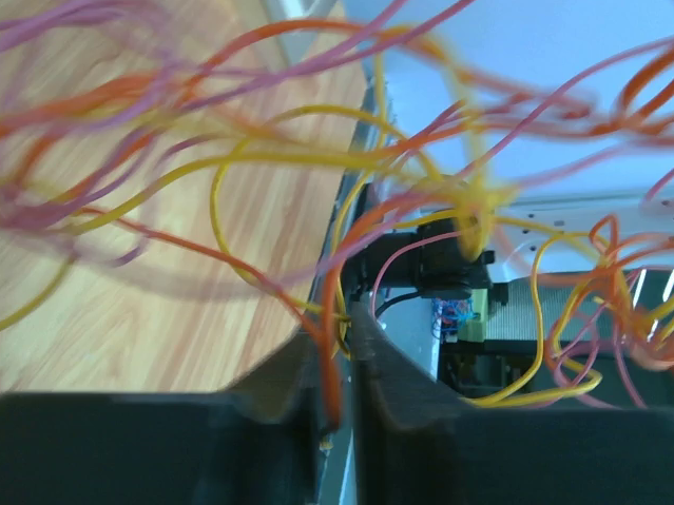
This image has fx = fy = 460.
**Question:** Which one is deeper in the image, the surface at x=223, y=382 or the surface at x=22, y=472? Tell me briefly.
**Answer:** The surface at x=223, y=382, by depth.

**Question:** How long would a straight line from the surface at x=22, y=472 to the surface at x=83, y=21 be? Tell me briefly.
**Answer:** Around 23.0 cm, point to point.

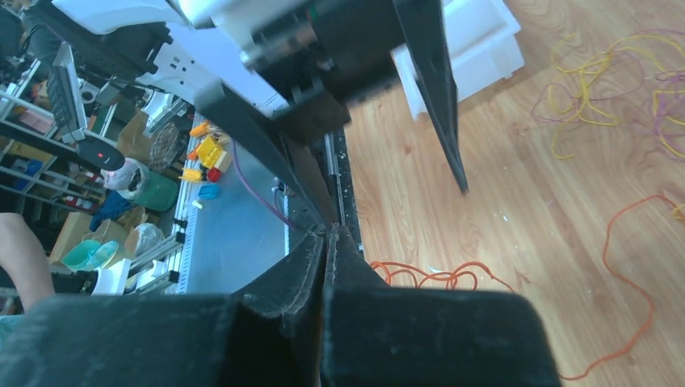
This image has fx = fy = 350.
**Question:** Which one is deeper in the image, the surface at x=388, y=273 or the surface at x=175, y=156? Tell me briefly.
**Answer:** The surface at x=175, y=156, by depth.

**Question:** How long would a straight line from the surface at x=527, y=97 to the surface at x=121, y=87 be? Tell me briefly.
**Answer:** Around 89.9 cm, point to point.

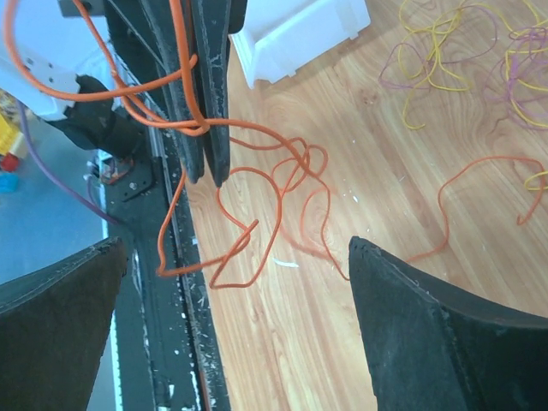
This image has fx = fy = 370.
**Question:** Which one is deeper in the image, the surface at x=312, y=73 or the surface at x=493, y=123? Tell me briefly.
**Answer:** The surface at x=312, y=73, by depth.

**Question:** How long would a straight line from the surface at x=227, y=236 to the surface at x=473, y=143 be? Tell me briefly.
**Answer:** Around 29.2 cm, point to point.

